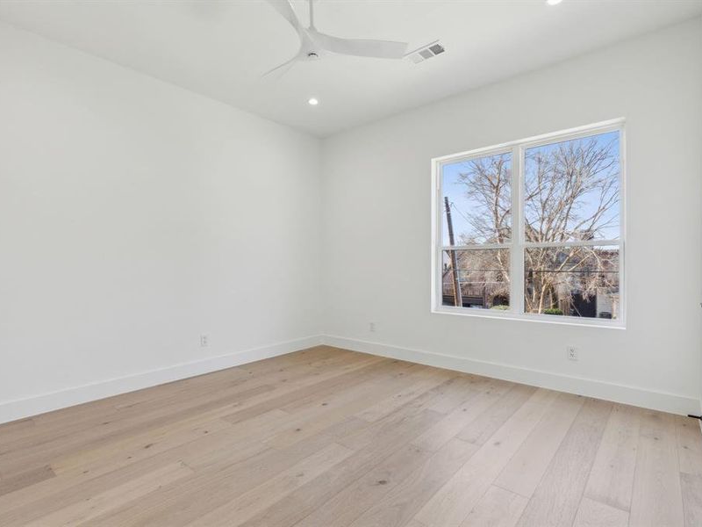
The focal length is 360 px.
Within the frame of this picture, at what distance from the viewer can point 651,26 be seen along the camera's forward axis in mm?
2794

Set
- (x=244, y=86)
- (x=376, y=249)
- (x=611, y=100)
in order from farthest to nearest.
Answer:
(x=376, y=249), (x=244, y=86), (x=611, y=100)

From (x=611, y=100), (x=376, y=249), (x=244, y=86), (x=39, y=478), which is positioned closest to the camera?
(x=39, y=478)

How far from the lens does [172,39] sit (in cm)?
292

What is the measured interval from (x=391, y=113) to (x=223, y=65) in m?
2.01

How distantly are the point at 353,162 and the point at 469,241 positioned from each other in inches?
75.5

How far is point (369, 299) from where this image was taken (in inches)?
185

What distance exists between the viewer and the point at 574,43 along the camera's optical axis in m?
3.00

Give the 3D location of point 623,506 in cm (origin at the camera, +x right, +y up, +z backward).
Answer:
(129, -115, -173)

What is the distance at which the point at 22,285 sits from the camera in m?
2.77

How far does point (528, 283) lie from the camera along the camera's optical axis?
3.59 m

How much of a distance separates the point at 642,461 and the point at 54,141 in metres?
4.70

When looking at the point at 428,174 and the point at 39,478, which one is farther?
the point at 428,174

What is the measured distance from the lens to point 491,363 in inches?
144

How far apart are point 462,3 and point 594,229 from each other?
2.16m

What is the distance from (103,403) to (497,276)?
12.7 ft

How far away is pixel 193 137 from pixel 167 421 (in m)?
2.77

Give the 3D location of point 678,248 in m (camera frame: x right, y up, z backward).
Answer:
(2.46, 0.12, -2.75)

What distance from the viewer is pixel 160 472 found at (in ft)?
6.63

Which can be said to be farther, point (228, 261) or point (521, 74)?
point (228, 261)

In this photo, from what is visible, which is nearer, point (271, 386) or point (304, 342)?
point (271, 386)

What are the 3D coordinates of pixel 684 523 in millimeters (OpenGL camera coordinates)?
(1470, -1141, -1612)

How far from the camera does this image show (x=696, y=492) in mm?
1825
